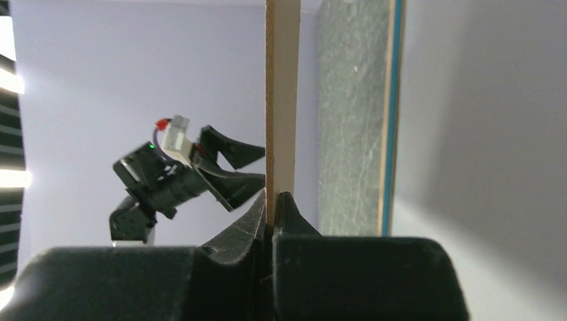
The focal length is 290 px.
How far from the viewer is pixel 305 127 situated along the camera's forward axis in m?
0.916

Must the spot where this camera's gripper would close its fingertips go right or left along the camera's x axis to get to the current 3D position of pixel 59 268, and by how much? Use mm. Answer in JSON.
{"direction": "left", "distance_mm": 19}

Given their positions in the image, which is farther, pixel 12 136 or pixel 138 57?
pixel 12 136

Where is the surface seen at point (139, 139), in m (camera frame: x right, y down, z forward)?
(-0.438, -0.058, 0.847)

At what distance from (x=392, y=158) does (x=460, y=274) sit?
0.173m

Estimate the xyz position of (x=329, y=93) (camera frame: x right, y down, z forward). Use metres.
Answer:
(0.108, -0.172, 0.764)

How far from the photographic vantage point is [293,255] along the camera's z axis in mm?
32

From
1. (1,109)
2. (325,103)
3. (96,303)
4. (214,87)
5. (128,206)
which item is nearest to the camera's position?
(96,303)

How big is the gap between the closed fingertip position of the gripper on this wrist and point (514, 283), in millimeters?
224

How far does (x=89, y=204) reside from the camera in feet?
2.730

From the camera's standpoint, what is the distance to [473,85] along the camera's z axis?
277 millimetres

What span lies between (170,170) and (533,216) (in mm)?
466

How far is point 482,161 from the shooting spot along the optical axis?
0.267 meters

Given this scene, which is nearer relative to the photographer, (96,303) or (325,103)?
(96,303)

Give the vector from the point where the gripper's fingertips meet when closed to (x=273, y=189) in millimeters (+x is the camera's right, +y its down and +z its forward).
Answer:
(-1, -6, -31)

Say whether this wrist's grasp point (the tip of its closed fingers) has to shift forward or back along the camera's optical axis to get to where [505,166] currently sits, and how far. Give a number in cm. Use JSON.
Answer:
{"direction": "forward", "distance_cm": 9.3}

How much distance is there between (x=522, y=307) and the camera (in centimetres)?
22.7

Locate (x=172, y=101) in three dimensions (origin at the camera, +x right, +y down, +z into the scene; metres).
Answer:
(-0.344, -0.172, 0.859)

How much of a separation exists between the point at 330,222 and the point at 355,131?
0.940 ft

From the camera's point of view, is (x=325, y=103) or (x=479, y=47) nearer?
(x=479, y=47)

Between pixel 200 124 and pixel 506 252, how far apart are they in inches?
31.28

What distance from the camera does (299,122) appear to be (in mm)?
910

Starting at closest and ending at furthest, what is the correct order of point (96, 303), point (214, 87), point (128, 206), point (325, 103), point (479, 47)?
point (96, 303) < point (479, 47) < point (128, 206) < point (325, 103) < point (214, 87)

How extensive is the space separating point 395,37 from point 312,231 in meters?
0.402

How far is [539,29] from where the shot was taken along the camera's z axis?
0.698 ft

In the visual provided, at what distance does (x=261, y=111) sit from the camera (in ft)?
2.960

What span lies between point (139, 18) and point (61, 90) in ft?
0.988
